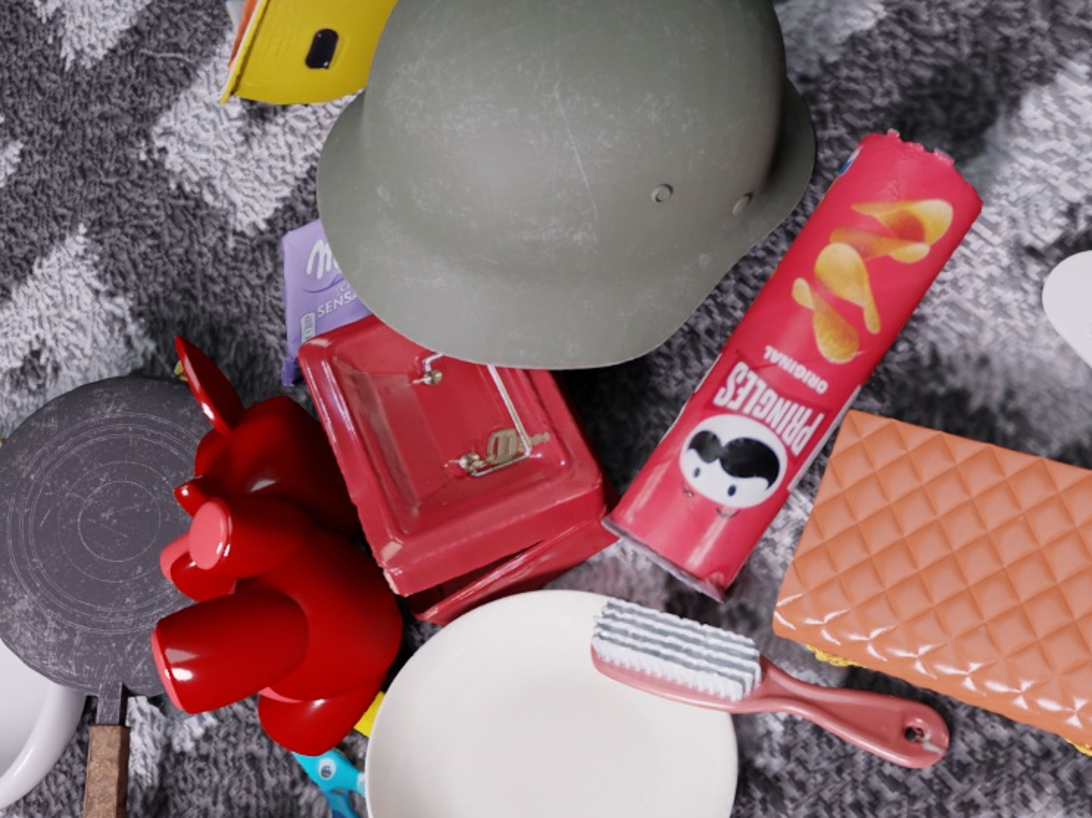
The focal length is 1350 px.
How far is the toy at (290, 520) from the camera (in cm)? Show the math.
Opposite edges: (179, 338), (319, 754)
True span parallel to the image plane ≈ 23.7 cm
Span in the image = sqrt((319 - 179)^2 + (754 - 338)^2) = 439 px
Distance = focal length * true span / span in the image = 1350 * 23.7 / 439 = 72.9 cm
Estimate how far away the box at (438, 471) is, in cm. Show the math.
Opposite edges: (369, 314), (485, 602)
True span parallel to the image plane ≈ 17.0 cm
Span in the image = sqrt((485 - 369)^2 + (602 - 314)^2) = 310 px
Distance = focal length * true span / span in the image = 1350 * 17.0 / 310 = 74.0 cm
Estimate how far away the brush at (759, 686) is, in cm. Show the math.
Opposite edges: (592, 634), (948, 738)
True span parallel to the image plane ≈ 17.4 cm
Span in the image = sqrt((948 - 592)^2 + (738 - 634)^2) = 371 px
Distance = focal length * true span / span in the image = 1350 * 17.4 / 371 = 63.3 cm
